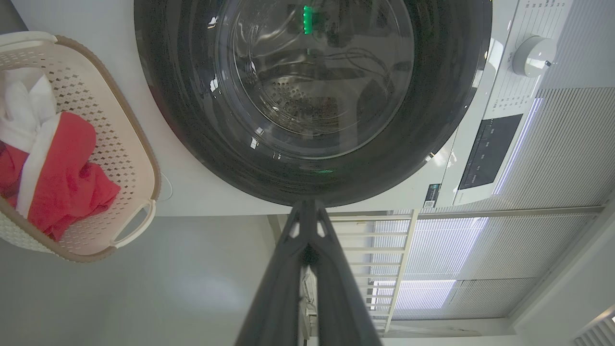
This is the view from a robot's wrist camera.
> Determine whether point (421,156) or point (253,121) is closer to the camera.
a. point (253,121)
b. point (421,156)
b.
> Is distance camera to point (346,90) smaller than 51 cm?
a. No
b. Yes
b.
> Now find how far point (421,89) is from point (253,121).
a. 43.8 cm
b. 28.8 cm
b.
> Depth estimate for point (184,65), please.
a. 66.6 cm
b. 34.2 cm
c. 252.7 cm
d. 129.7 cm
b.
